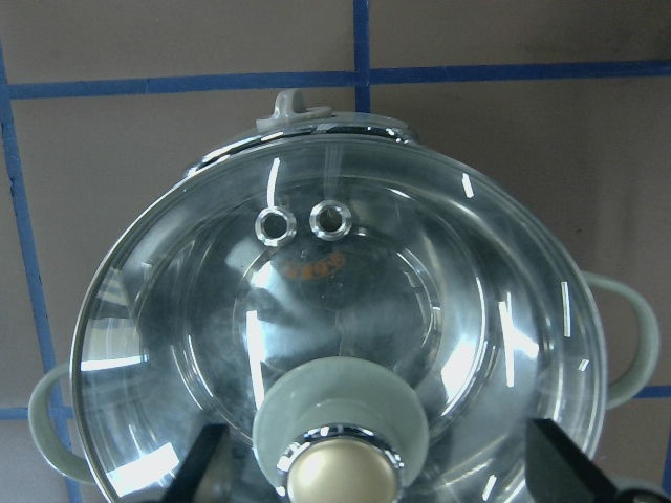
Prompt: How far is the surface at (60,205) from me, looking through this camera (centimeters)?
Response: 34.0 cm.

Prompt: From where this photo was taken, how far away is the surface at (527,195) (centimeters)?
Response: 33.8 cm.

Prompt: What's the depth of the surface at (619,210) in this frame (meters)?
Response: 0.341 m.

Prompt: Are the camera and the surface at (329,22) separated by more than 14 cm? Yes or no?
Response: Yes.

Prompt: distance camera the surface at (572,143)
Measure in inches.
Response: 13.0 in.

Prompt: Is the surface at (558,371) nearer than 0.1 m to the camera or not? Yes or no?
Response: No.

